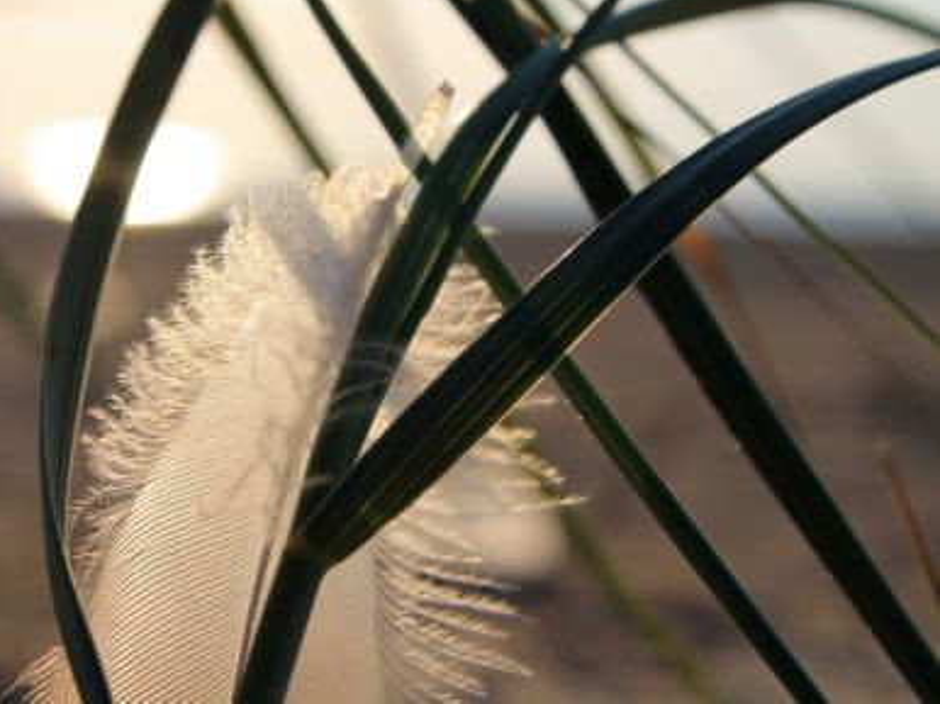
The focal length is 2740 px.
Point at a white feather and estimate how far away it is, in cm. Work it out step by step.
Location: (247, 473)
Edge pixels: (227, 697), (315, 181)
Size in pixels = sqrt((315 - 227)**2 + (697 - 181)**2) = 523 px
True size ~ 5.0 cm
Depth = focal length * true size / size in pixels = 2740 * 5.0 / 523 = 26.2 cm
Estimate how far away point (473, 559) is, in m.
0.26
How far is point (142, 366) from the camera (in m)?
0.26
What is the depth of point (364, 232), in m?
0.25
